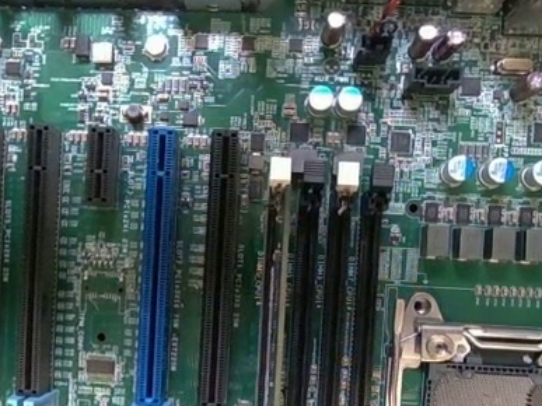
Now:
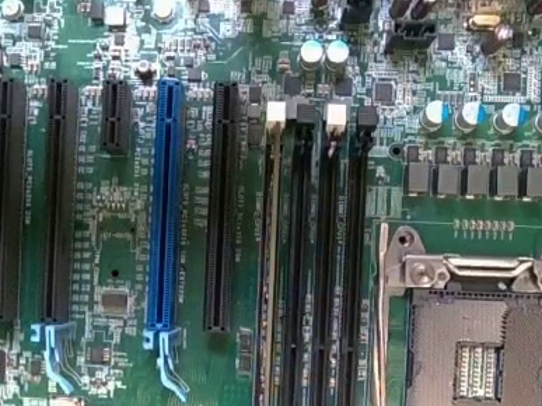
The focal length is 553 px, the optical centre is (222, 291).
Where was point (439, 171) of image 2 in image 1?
[460, 232]
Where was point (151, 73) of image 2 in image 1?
[142, 117]
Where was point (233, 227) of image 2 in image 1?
[231, 290]
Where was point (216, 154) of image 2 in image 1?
[213, 209]
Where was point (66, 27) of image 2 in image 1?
[48, 64]
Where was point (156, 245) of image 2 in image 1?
[146, 308]
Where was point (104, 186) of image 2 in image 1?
[89, 242]
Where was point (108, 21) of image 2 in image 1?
[95, 58]
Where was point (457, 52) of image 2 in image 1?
[483, 98]
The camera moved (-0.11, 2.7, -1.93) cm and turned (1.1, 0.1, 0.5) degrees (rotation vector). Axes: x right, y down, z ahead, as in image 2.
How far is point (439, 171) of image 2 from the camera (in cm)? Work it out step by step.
Same point in image 1: (460, 232)
Lens distortion: small
Corrected for the turn = (460, 232) rotated by (-1.1, -0.1, -0.5) degrees = (458, 241)
Disparity in y = 241 - 171 = 70 px
Pixels from centre = 241 - 291 = -50 px
Depth = (focal length * move down - pixels from centre * move ahead) / disparity = (553 * 2.7 - (-50) * (-1.93)) / 70 = (1493.1 - 96.5) / 70 = 1396.6 / 70 = 20.0 cm
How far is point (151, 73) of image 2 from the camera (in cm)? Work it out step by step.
Same point in image 1: (142, 117)
Lens distortion: small
Corrected for the turn = (142, 117) rotated by (-1.1, -0.1, -0.5) degrees = (140, 129)
Disparity in y = 129 - 73 = 56 px
Pixels from centre = 129 - 291 = -162 px
Depth = (focal length * move down - pixels from centre * move ahead) / disparity = (553 * 2.7 - (-162) * (-1.93)) / 56 = (1493.1 - 312.66) / 56 = 1180.44 / 56 = 21.1 cm
